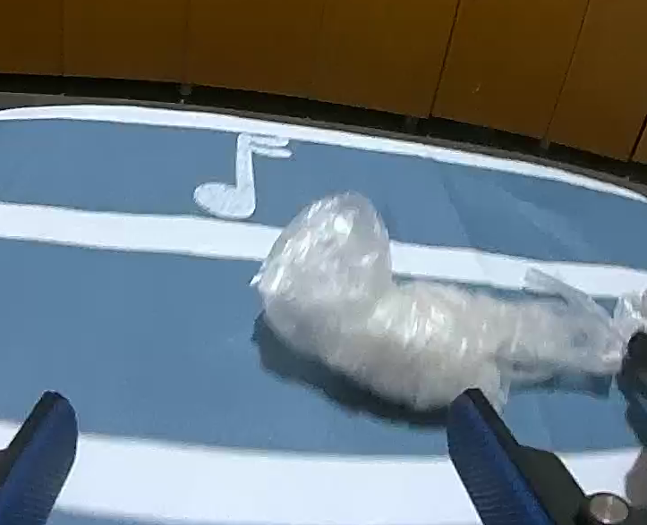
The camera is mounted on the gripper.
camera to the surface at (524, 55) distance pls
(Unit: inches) ~59.8 in.
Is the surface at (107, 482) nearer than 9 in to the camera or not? Yes.
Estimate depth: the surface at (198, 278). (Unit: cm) ~24.4 cm.
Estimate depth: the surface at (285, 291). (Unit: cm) ~19.3 cm.
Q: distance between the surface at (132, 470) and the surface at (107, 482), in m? ~0.010 m.
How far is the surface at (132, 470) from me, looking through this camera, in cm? ~16.4 cm.
